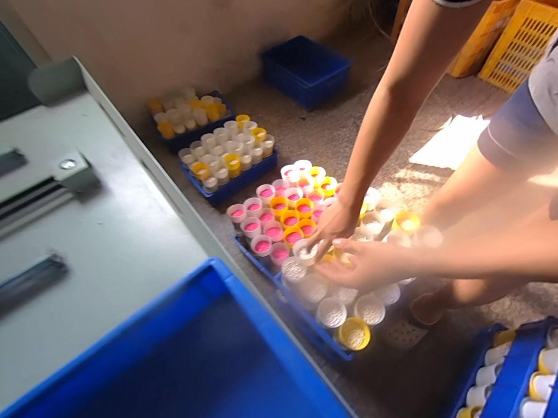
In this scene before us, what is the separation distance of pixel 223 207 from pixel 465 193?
0.904 meters

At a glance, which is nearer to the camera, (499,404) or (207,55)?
(499,404)

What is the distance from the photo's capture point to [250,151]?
116.4 cm

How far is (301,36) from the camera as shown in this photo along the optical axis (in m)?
1.654

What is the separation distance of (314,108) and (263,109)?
30.7cm

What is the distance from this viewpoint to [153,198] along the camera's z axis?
1.769 ft

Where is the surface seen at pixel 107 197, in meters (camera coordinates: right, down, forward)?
(-0.363, -0.025, 0.551)

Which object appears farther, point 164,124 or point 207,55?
point 207,55

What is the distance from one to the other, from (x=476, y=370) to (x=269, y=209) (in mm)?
774

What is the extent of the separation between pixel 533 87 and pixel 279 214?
0.671 metres

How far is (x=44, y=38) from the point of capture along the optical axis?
1.055 metres

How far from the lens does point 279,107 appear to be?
158.1cm

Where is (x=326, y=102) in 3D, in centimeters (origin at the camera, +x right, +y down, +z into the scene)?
(28.4, -63.0, 154.8)

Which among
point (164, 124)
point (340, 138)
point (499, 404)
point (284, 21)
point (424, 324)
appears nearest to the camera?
point (499, 404)

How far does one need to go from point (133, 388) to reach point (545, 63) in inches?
30.57

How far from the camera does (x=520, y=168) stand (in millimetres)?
513

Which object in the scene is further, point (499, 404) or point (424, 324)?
point (424, 324)

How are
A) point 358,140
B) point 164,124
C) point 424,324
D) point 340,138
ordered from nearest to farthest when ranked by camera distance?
point 358,140 → point 424,324 → point 164,124 → point 340,138

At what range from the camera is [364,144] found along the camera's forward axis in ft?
1.421

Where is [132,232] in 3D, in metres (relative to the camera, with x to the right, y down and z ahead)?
(-0.285, 0.045, 0.508)

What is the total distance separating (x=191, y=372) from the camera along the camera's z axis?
0.372 m

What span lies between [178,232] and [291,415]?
0.351 m

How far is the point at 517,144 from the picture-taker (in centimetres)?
51.0
